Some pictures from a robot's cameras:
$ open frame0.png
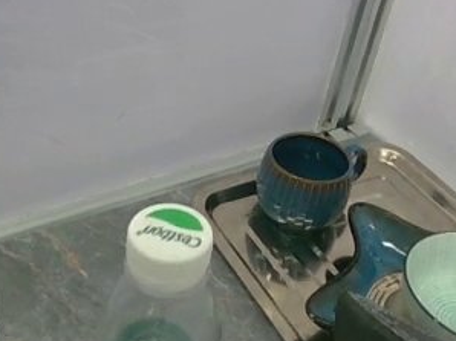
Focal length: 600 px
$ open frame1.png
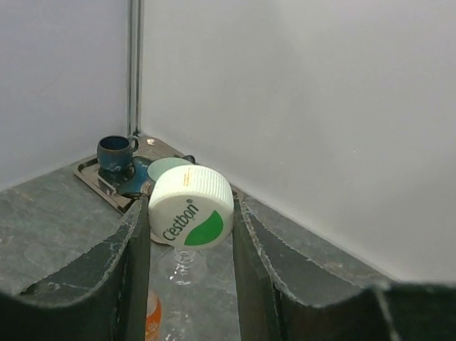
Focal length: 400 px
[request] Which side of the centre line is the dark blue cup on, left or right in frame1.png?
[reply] Left
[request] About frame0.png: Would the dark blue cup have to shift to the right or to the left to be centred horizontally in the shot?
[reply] Left
